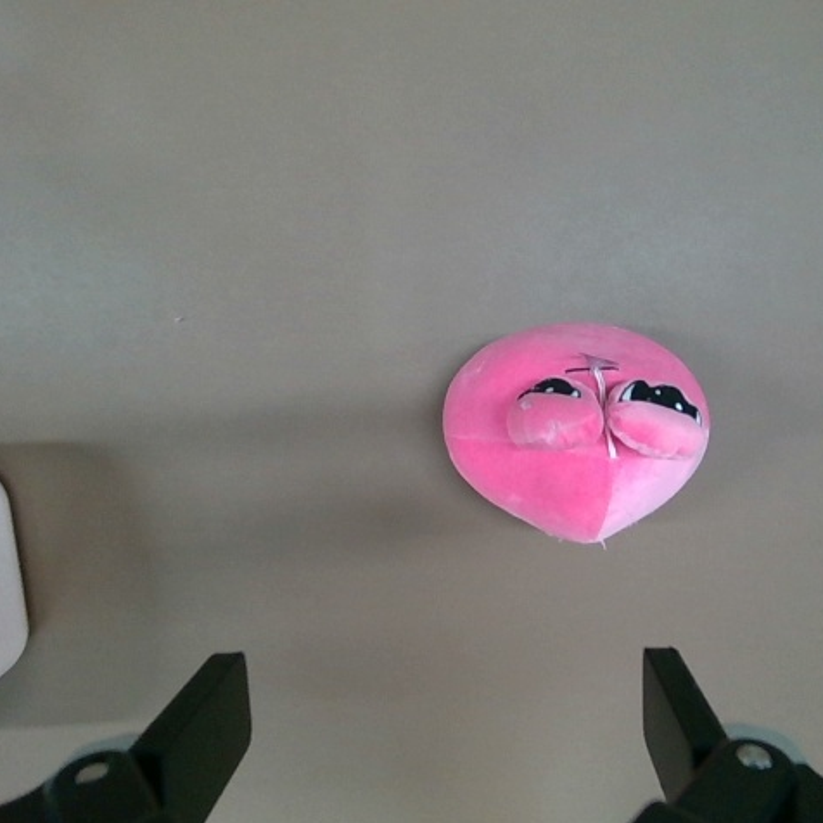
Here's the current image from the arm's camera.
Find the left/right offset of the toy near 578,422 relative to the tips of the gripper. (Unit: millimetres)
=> 58 mm to the right
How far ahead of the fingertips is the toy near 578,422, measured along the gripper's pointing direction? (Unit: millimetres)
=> ~192 mm
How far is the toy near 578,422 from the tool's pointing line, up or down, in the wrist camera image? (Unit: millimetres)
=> 35 mm up
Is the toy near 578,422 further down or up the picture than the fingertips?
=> up
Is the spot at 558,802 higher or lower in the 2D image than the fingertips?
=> lower
